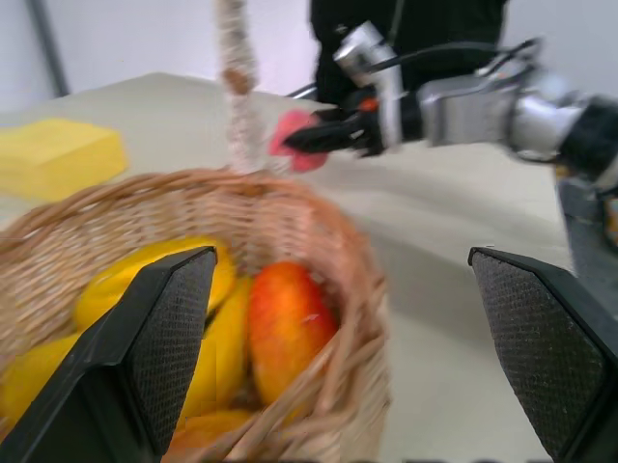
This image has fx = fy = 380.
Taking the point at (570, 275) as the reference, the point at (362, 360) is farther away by 5.9cm.
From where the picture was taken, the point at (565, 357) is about 6.5cm away.
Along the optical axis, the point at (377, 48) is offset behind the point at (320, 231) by 9.6cm.
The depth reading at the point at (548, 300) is 7.0cm.
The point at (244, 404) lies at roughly 20.8cm from the camera.
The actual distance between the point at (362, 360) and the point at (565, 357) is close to 7.6cm.
